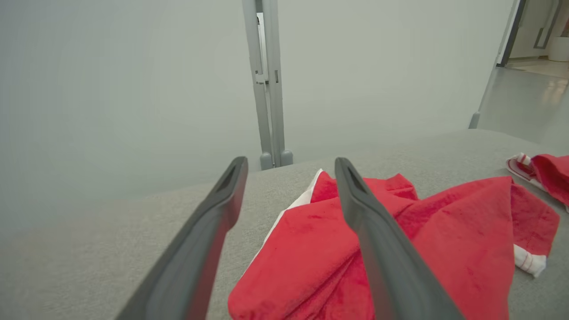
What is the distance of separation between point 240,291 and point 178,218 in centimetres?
18.0

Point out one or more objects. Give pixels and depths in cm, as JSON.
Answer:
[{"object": "garment", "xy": [453, 239], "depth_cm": 22.1}]

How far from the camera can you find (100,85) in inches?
20.35

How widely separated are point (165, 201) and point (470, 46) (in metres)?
1.107

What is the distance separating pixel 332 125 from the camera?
0.756m

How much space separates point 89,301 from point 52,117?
0.538 meters

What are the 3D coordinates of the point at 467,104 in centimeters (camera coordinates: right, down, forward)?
(79.2, -20.8, 91.3)

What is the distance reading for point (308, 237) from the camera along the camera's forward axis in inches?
8.78

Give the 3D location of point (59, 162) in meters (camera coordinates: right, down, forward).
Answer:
(-0.605, 0.029, 0.559)

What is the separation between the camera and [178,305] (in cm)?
5.1

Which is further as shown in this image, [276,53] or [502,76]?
[502,76]

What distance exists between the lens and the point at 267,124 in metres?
0.696

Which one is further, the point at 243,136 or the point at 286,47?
the point at 243,136

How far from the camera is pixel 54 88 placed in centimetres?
48.7

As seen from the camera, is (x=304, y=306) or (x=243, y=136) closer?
(x=304, y=306)

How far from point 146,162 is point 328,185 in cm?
58.2

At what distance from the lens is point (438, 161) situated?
1.327 feet

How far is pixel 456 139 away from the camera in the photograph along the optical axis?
0.495m
